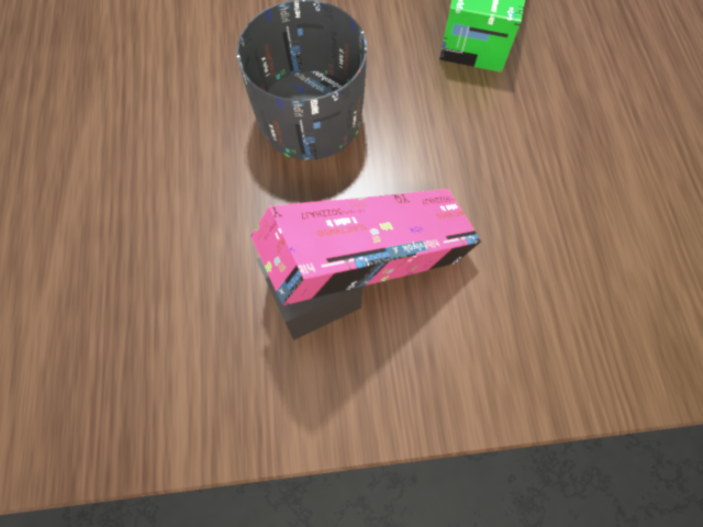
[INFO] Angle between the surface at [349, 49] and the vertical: 1 deg
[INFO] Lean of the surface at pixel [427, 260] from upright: 0 deg
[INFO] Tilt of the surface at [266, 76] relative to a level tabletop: 87 deg
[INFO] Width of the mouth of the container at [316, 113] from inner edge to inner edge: 8.1 cm
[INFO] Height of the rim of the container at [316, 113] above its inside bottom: 6.4 cm
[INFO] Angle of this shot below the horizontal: 69 deg
